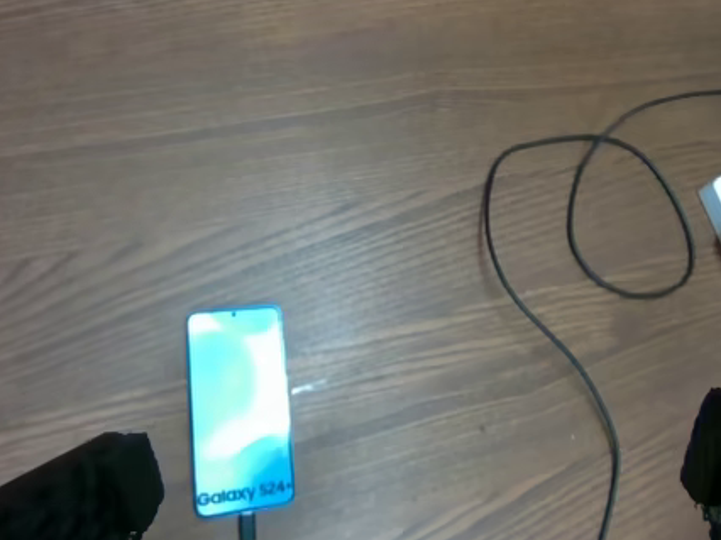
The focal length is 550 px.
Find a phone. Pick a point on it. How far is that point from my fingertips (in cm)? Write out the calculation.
Where the fingertips would meet: pixel (398, 463), depth: about 9.5 cm
Phone: pixel (239, 391), depth: about 43.9 cm
Forward = object depth - fingertip depth = 43.9 - 9.5 = 34.4 cm
Right of the fingertips: about -13.0 cm
Down from the fingertips: about 6.5 cm
Distance = sqrt(forward^2 + right^2 + down^2) = sqrt(34.4^2 + (-13.0)^2 + 6.5^2) = 37.3 cm
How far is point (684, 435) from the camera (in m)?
0.550
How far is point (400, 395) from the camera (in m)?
0.482
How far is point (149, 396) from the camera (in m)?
0.428
